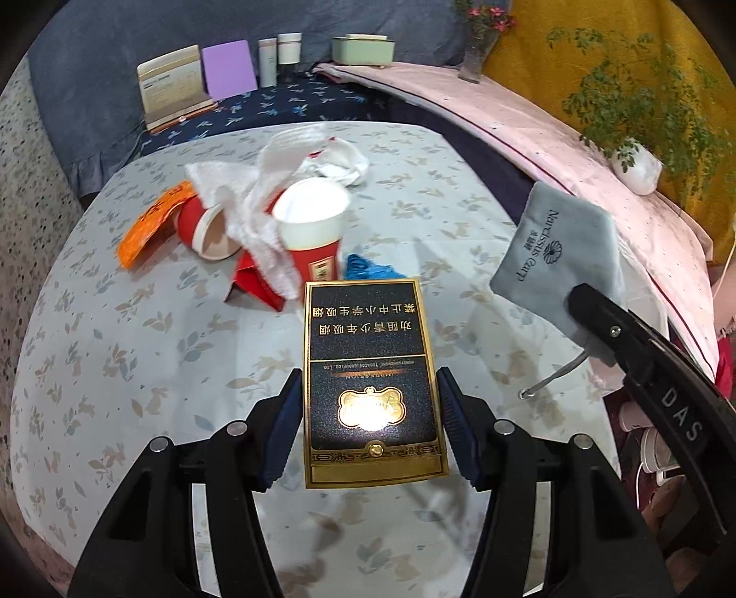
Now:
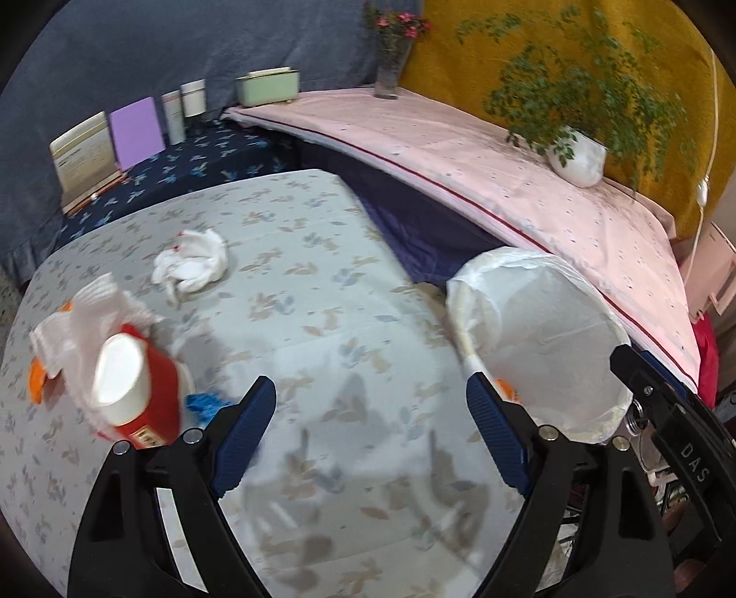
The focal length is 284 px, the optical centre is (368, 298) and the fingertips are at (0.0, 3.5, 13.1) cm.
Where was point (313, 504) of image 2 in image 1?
[454, 362]
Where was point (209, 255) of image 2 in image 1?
[349, 165]
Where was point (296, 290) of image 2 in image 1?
[430, 204]
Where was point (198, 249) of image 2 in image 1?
[339, 157]
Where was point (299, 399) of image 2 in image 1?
[441, 278]
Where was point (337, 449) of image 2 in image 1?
[473, 320]
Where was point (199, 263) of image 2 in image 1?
[341, 168]
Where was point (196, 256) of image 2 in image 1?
[334, 164]
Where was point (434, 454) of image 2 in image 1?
[544, 339]
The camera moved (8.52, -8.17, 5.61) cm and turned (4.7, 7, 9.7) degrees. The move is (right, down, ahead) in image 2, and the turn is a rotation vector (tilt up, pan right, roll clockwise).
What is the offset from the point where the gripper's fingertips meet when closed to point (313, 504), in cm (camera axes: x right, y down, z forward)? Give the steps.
In image 1: (454, 362)
Lens distortion: too large to triangulate
Depth by eye ≈ 15.1 cm
Right of the camera ≈ -3.7 cm
Down from the camera ≈ 13.8 cm
From the fingertips = (right, down, depth) - fingertips = (-3.7, 13.8, 15.1) - (0.0, 3.5, 13.1) = (-3.7, 10.3, 2.0) cm
Is that point where the fingertips would close? no
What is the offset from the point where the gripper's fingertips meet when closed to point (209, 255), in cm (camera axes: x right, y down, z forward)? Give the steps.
In image 1: (349, 165)
Lens distortion: too large to triangulate
Depth by eye ≈ 25.7 cm
Right of the camera ≈ -16.4 cm
Down from the camera ≈ -4.5 cm
From the fingertips = (right, down, depth) - fingertips = (-16.4, -4.5, 25.7) - (0.0, 3.5, 13.1) = (-16.4, -8.0, 12.6) cm
Is that point where the fingertips would close? no
